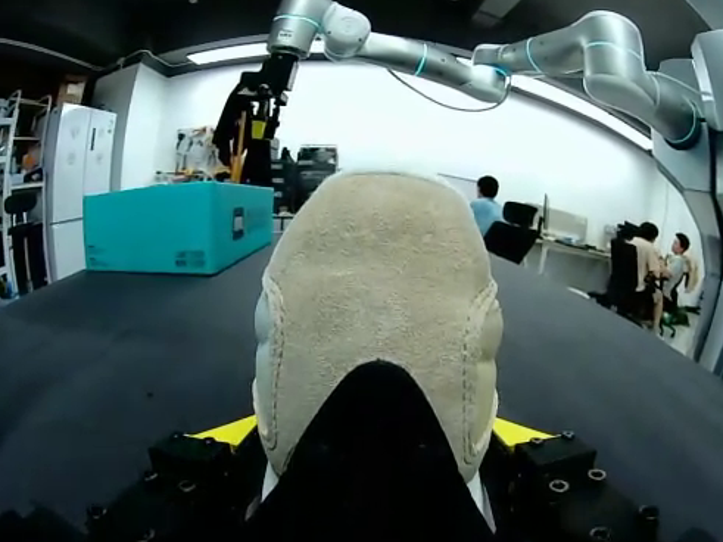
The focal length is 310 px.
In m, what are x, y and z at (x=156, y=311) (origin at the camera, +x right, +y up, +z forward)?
(-0.220, -0.038, 0.280)

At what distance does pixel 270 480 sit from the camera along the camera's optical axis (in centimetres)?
7.5

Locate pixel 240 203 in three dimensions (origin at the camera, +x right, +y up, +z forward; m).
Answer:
(-0.218, 0.124, 0.527)

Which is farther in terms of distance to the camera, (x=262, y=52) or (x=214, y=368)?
(x=262, y=52)

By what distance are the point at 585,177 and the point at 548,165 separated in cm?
60.4

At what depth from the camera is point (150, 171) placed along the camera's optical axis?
2.924m

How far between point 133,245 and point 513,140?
3.576m

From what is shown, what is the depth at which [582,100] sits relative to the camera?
97.27 inches

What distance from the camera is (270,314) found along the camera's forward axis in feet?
0.266

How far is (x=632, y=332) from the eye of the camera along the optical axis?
31.4 centimetres

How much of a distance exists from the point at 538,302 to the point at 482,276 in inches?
16.52

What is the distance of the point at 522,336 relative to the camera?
0.290m

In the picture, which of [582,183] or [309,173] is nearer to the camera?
[309,173]

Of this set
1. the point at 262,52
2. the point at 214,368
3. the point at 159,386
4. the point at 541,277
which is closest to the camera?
the point at 159,386

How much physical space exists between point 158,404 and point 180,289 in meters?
0.248

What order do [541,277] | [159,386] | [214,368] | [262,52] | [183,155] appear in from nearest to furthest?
1. [159,386]
2. [214,368]
3. [541,277]
4. [262,52]
5. [183,155]

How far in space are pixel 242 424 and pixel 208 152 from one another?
11.799 ft

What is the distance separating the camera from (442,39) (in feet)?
8.128

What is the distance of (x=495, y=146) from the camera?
9.829 feet

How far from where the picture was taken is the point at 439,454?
6.2 centimetres

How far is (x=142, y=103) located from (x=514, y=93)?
13.752 feet

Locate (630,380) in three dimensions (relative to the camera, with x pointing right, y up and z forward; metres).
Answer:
(0.248, -0.094, 0.193)

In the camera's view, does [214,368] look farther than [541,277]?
No
